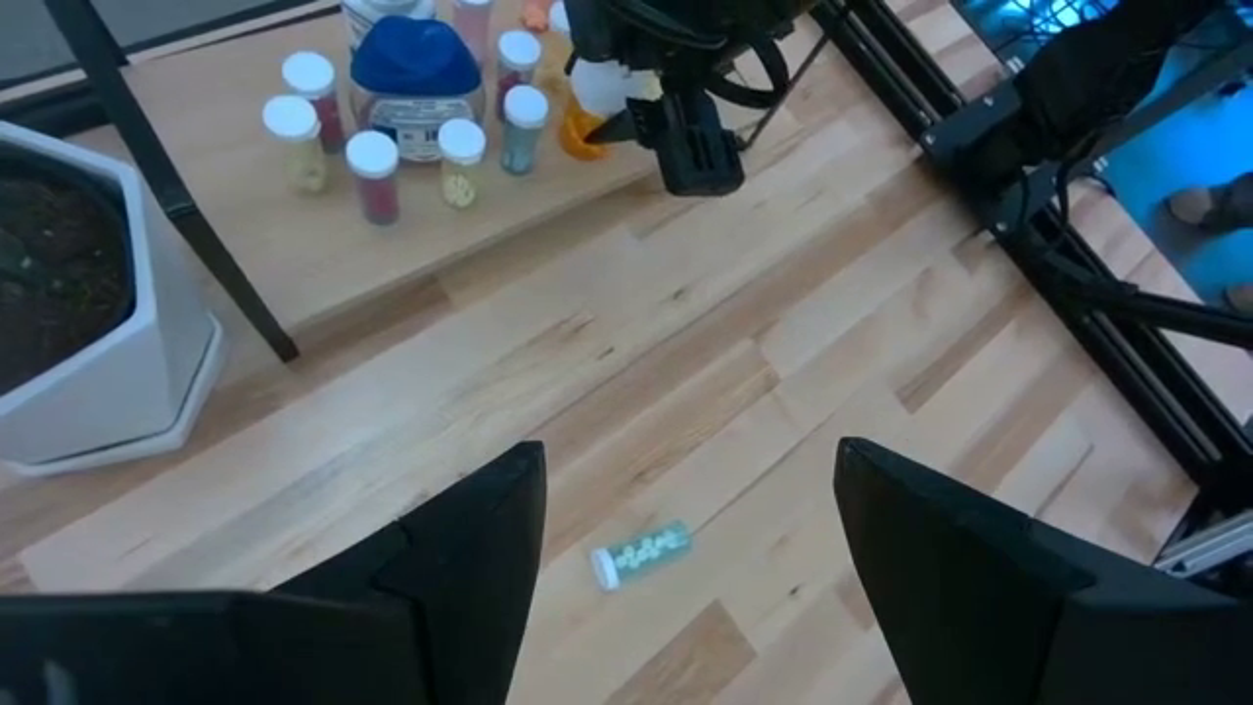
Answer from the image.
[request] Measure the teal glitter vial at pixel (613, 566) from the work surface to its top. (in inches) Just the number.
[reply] 0.9
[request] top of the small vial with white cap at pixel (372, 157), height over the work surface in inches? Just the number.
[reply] 4.3
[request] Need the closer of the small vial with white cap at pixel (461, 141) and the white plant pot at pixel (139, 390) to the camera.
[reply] white plant pot
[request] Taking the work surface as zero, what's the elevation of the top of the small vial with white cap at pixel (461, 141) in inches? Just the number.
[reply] 4.3
